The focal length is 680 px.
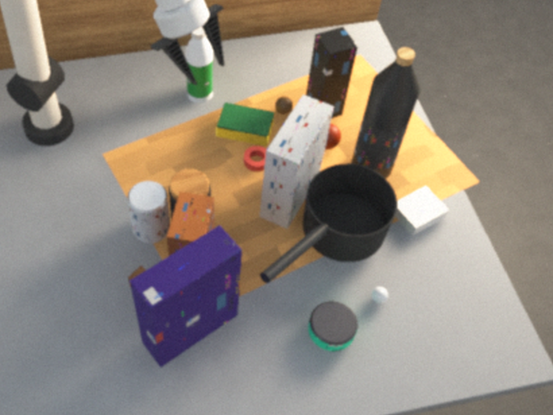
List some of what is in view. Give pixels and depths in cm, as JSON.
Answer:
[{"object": "can", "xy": [332, 326], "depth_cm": 119.9}, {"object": "box", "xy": [420, 210], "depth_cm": 136.8}, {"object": "sponge", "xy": [246, 124], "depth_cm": 145.5}, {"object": "bottle", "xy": [200, 68], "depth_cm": 144.6}]

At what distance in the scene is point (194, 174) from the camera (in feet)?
4.123

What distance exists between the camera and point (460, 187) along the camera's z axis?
1446 mm

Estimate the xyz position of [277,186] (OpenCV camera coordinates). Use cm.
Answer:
(0.1, -3.8, 126.1)

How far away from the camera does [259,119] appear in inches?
57.77

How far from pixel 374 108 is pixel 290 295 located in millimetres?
382

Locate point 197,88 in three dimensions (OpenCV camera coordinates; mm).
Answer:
(-174, -263, 1495)

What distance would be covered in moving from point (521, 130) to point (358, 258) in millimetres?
1522

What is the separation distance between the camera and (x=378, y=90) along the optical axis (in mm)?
1256

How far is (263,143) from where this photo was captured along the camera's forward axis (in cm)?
146.3

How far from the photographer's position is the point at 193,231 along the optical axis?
1.141m

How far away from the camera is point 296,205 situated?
133.0cm

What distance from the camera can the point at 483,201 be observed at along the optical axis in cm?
237.6

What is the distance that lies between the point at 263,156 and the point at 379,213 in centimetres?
26.9

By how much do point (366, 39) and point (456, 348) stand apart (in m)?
0.812
